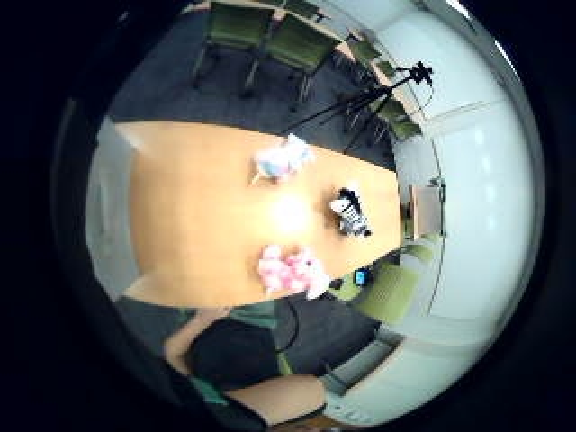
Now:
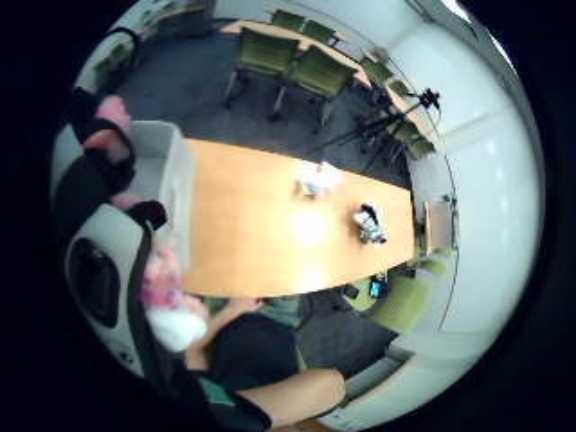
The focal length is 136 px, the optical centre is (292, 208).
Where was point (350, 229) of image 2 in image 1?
[326, 220]
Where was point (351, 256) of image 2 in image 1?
[329, 253]
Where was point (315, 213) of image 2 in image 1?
[280, 201]
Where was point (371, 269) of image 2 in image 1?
[353, 266]
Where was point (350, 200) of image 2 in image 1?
[325, 184]
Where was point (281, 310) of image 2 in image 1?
[255, 312]
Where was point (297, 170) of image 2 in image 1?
[255, 146]
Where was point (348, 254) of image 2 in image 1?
[324, 251]
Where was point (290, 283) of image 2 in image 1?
[252, 290]
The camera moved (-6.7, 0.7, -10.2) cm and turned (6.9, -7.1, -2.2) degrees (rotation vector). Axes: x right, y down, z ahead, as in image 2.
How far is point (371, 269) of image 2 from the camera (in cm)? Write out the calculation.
Same point in image 1: (353, 266)
Lens distortion: too large to triangulate
Depth by eye ≈ 53.1 cm
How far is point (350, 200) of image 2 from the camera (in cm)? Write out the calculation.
Same point in image 1: (325, 184)
Lens distortion: small
Corrected for the turn = (325, 184) rotated by (-6.9, 7.1, 2.2) degrees = (344, 202)
Parallax in x = 344 − 350 = -6 px, too small to triangulate
Depth by eye ≈ 53.0 cm
